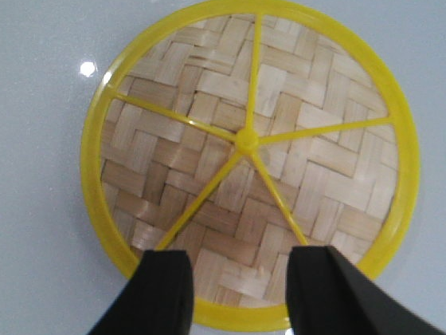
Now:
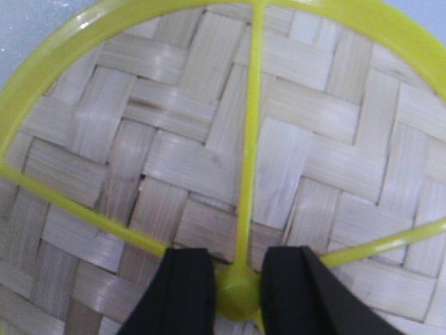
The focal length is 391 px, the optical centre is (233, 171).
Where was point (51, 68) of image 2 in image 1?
[147, 43]
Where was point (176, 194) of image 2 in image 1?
[213, 99]
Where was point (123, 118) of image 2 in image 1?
[185, 64]
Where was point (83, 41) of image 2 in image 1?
[165, 30]
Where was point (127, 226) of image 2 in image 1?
[186, 116]
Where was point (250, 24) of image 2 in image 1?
[254, 22]
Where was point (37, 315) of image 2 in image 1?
[129, 173]
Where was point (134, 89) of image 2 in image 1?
[192, 51]
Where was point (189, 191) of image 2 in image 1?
[220, 98]
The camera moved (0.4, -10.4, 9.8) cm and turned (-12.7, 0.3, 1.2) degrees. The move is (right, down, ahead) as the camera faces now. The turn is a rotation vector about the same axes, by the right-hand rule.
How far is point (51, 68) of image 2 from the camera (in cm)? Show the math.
Same point in image 1: (147, 43)
Lens distortion: small
Corrected for the turn = (147, 43) rotated by (12.7, -0.3, -1.2) degrees = (132, -60)
Shift in y = -60 - 68 = -128 px
Pixels from centre = -60 - 171 = -231 px
Depth = (focal length * move down - pixels from centre * move ahead) / shift = (391 * (-10.4) - (-231) * 9.8) / (-128) = (-4066.4 - (-2263.8)) / (-128) = -1802.6 / (-128) = 14.1 cm
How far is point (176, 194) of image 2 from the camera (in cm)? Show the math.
Same point in image 1: (213, 99)
Lens distortion: small
Corrected for the turn = (213, 99) rotated by (12.7, -0.3, -1.2) degrees = (207, 4)
Shift in y = 4 - 194 = -190 px
Pixels from centre = 4 - 171 = -167 px
Depth = (focal length * move down - pixels from centre * move ahead) / shift = (391 * (-10.4) - (-167) * 9.8) / (-190) = (-4066.4 - (-1636.6)) / (-190) = -2429.8 / (-190) = 12.8 cm
